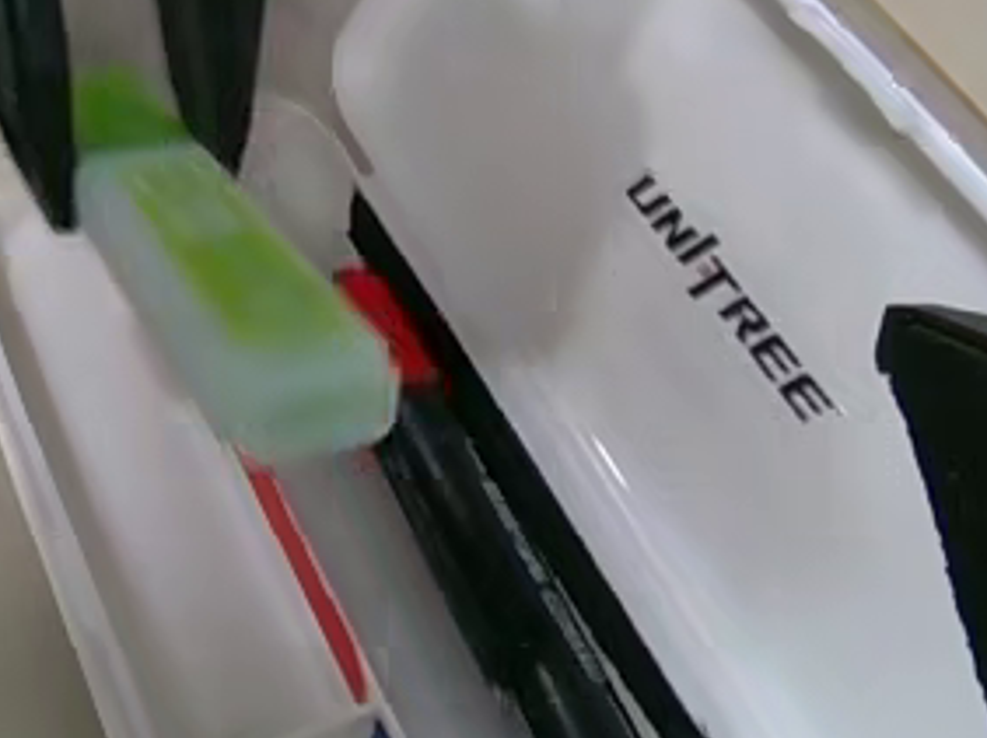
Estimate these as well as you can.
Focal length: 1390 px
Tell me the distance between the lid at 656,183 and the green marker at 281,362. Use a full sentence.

The straight-line distance between the lid at 656,183 and the green marker at 281,362 is 87 mm.

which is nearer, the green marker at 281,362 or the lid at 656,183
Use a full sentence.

In the depth comparison of the green marker at 281,362 and the lid at 656,183, the closer one is the green marker.

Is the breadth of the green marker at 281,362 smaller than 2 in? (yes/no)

yes

